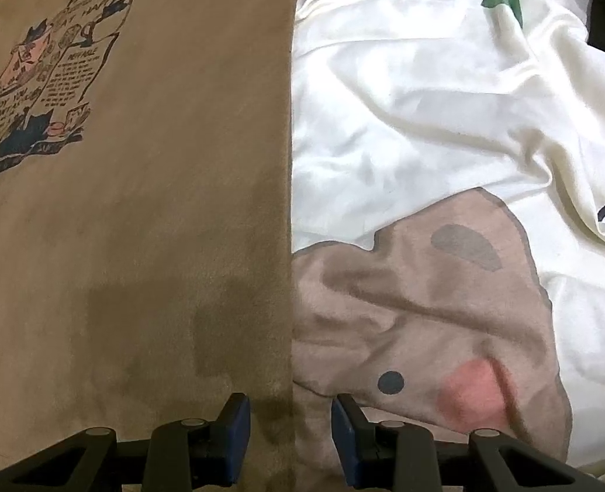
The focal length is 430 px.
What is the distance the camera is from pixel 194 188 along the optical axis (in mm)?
243

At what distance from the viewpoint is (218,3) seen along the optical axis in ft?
0.970

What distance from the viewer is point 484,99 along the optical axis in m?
0.203

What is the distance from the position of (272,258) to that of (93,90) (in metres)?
0.233

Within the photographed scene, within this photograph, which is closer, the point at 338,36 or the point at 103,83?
the point at 338,36

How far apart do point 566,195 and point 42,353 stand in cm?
31.7

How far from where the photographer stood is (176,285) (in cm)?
22.6

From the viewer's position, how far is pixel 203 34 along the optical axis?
288mm

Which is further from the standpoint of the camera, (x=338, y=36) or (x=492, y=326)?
(x=338, y=36)

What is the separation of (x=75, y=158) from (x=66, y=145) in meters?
0.023

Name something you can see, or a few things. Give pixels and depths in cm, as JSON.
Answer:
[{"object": "brown tee", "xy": [111, 232], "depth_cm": 25.4}, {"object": "bear-print bedding", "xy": [445, 110], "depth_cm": 21.2}]

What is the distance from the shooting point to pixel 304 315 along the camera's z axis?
0.656 ft

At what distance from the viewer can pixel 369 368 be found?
7.23 inches

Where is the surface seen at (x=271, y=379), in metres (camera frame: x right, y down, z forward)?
(-0.014, 0.060, 0.191)

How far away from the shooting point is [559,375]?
157 millimetres

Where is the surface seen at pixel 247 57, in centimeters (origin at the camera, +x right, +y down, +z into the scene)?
(-3.5, -12.3, 26.4)

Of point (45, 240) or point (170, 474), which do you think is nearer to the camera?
point (170, 474)
